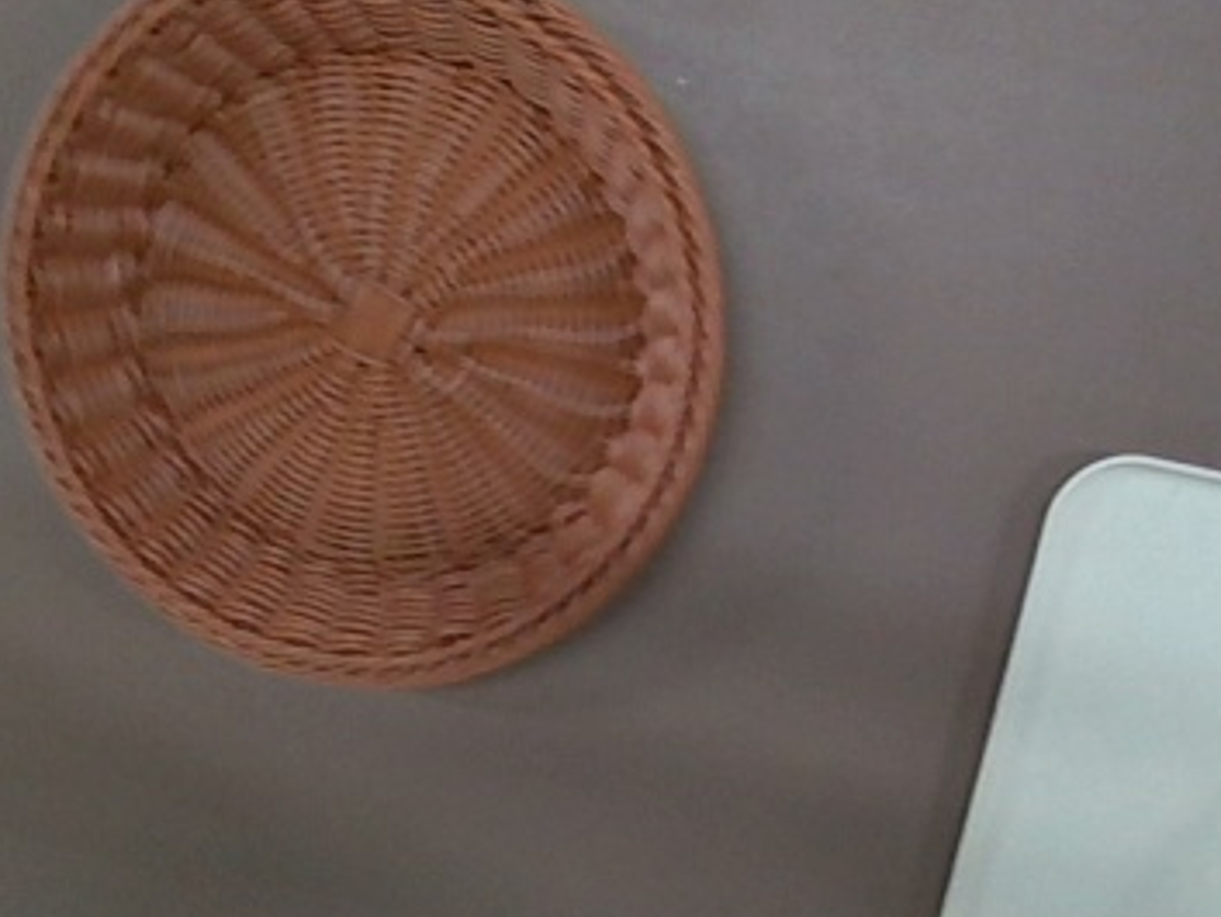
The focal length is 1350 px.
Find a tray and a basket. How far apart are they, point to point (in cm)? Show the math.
Tray: at (1205, 610), depth ≈ 57.3 cm
Basket: at (368, 313), depth ≈ 56.3 cm
Gap across the image ≈ 37.7 cm
Depth gap = 57.3 - 56.3 = 1.0 cm
Distance = √(gap across the image² + depth gap²) = √(37.7² + 1.0²) = 37.7 cm
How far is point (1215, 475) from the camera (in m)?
0.559
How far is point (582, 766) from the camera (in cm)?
61.8
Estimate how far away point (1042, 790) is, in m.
0.598
